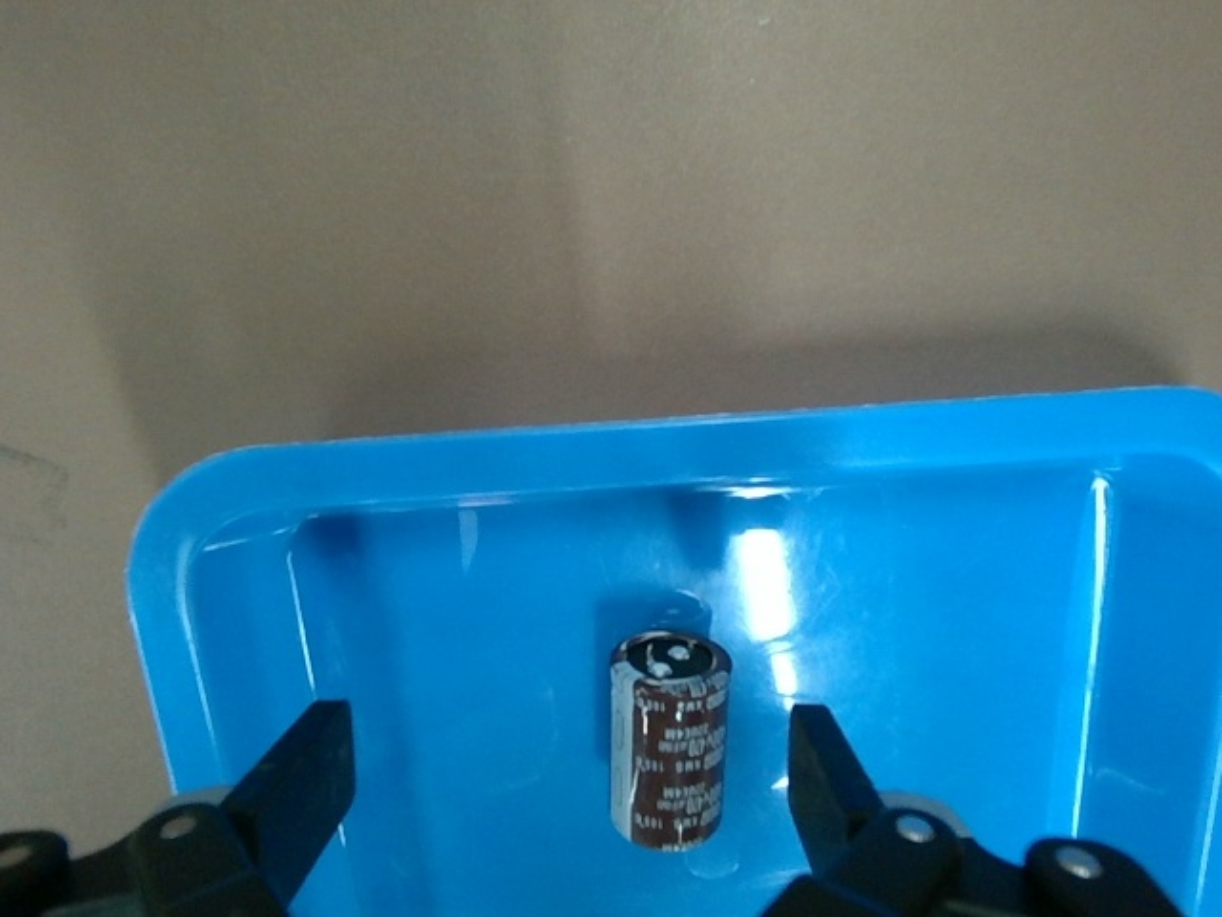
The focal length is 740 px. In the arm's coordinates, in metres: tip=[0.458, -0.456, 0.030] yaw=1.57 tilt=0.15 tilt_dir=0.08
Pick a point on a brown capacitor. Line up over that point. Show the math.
Brown capacitor: pixel (669, 742)
Spot straight below the gripper: (576, 665)
Offset right in the picture ≈ 0.023 m
Offset up in the picture ≈ -0.005 m
Picture right, in the arm's axes = (cos(yaw), sin(yaw)) = (cos(1.57), sin(1.57)) = (0.001, 1.000)
Picture up, in the arm's axes = (-sin(yaw), cos(yaw)) = (-1.000, 0.001)
Move = offset right × picture right + offset up × picture up = 0.023 × (0.001, 1.000) + (-0.005) × (-1.000, 0.001) = (0.005, 0.023) m
Target = tip + move = (0.458, -0.456) + (0.005, 0.023) = (0.463, -0.433) m
Length of the move = √(0.005² + 0.023²) = 0.024 m
Already lined up (within 0.02 m)? 0.024 ≥ 0.02, so no
